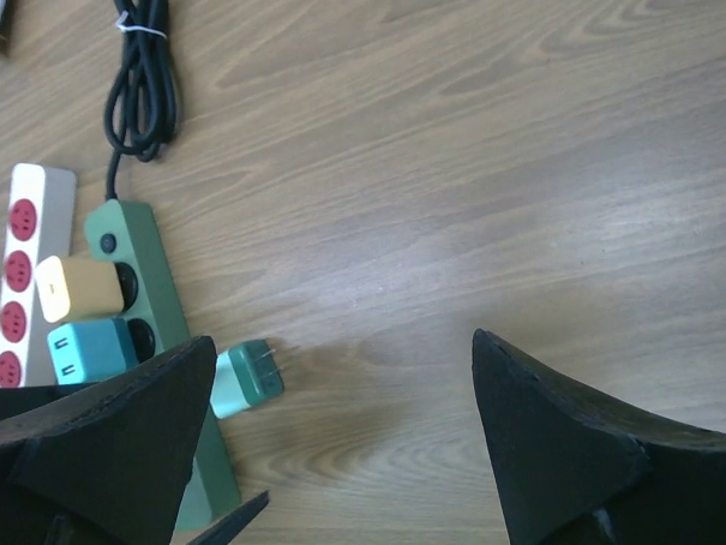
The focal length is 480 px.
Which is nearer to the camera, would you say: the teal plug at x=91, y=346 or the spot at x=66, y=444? The spot at x=66, y=444
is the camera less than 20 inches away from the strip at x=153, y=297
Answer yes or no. Yes
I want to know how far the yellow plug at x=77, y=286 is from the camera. 12.3 inches
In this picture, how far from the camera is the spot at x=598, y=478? 2.8 inches
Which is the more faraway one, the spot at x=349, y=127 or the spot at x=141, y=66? The spot at x=141, y=66
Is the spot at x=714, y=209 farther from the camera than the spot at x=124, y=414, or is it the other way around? The spot at x=714, y=209
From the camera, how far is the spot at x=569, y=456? 3.1 inches
